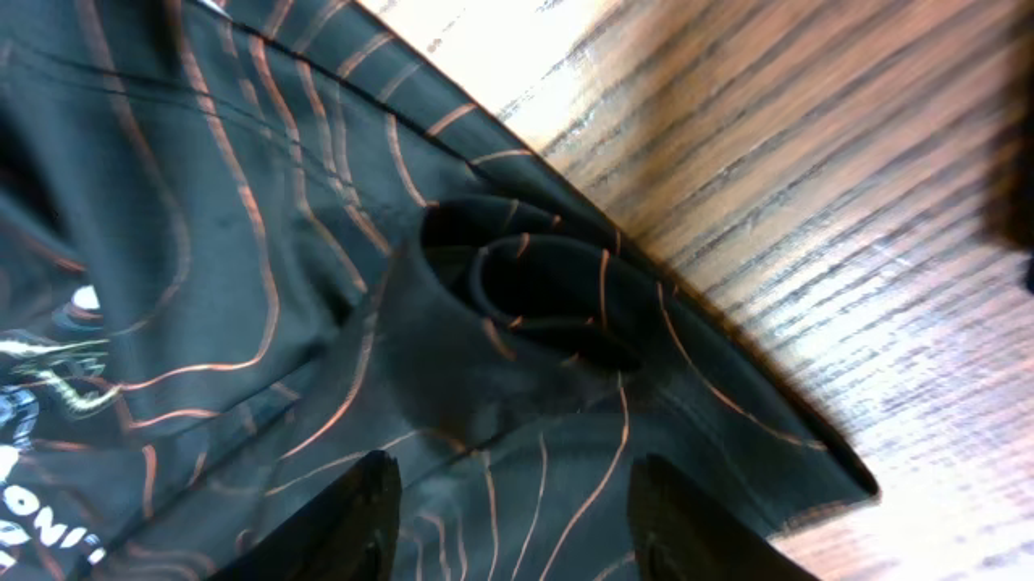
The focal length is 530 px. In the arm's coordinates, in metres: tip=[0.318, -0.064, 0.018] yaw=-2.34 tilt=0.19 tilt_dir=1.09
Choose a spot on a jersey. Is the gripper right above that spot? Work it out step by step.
Jersey: pixel (533, 299)
Going straight down, the gripper lands at: (530, 400)
Gap right in the picture ~ -0.001 m
Gap up in the picture ~ 0.024 m
Picture right, in the arm's axes = (cos(yaw), sin(yaw)) = (cos(-2.34), sin(-2.34)) = (-0.696, -0.718)
Picture up, in the arm's axes = (-sin(yaw), cos(yaw)) = (0.718, -0.696)
Move = gap right * picture right + gap up * picture up = -0.001 * (-0.696, -0.718) + 0.024 * (0.718, -0.696) = (0.018, -0.016) m
New position = tip + move = (0.318, -0.064) + (0.018, -0.016) = (0.336, -0.080) m
Length of the move = sqrt(0.018**2 + (-0.016)**2) = 0.024 m
Lined up (within 0.02 m)? 0.024 >= 0.02, so no
